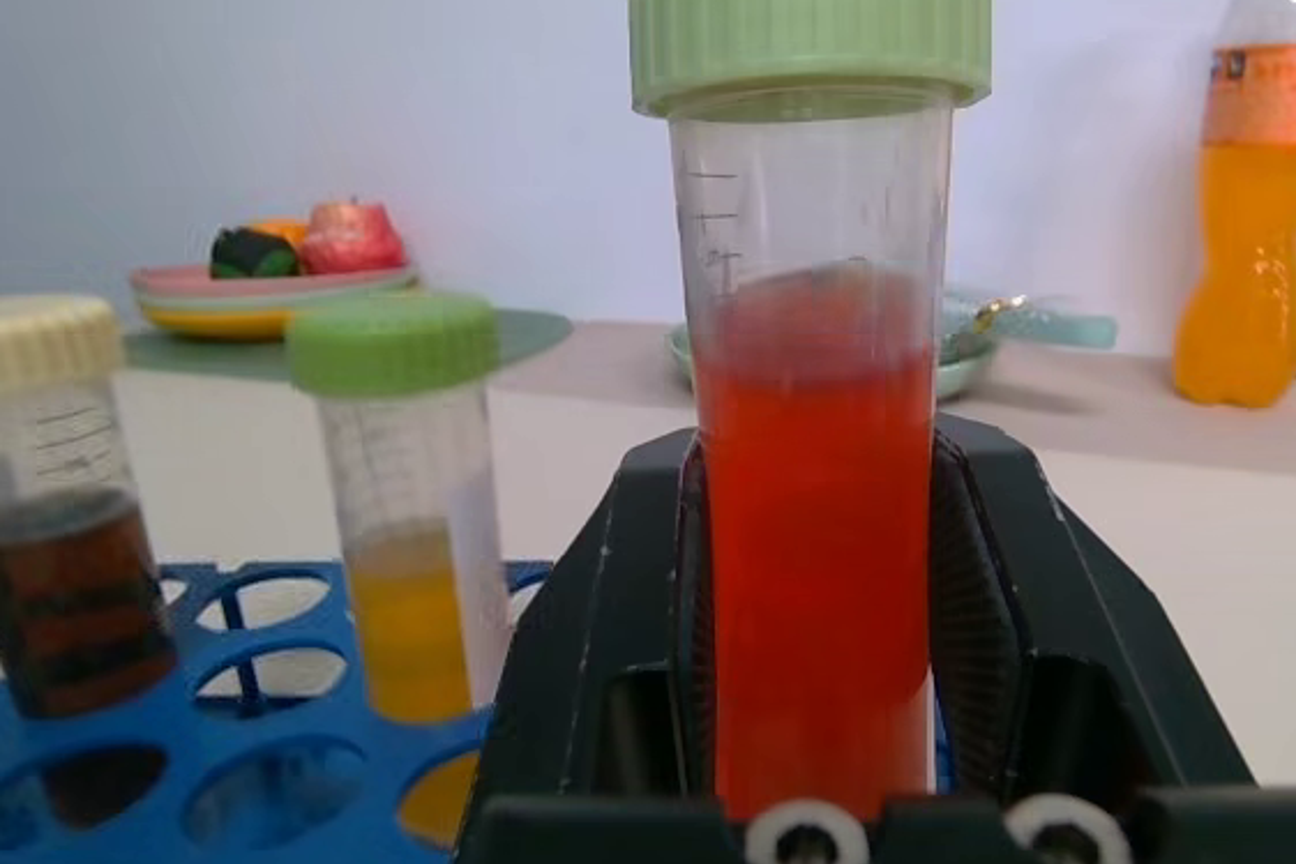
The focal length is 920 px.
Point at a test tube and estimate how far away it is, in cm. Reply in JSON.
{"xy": [397, 365], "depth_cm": 14.0}
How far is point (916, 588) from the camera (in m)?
0.090
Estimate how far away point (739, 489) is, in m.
0.086
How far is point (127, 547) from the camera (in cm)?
16.6
